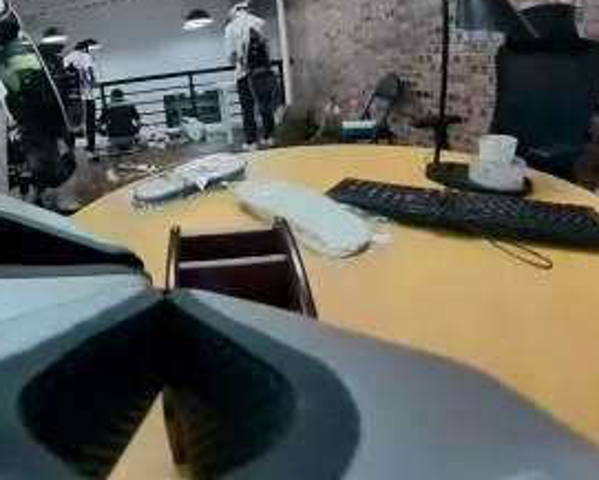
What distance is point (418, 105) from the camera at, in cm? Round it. Roughly 249 cm.
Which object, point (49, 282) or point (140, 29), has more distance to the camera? Looks like point (140, 29).
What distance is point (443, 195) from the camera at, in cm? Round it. It's 59 cm away.
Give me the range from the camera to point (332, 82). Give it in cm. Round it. Estimated at 374 cm.
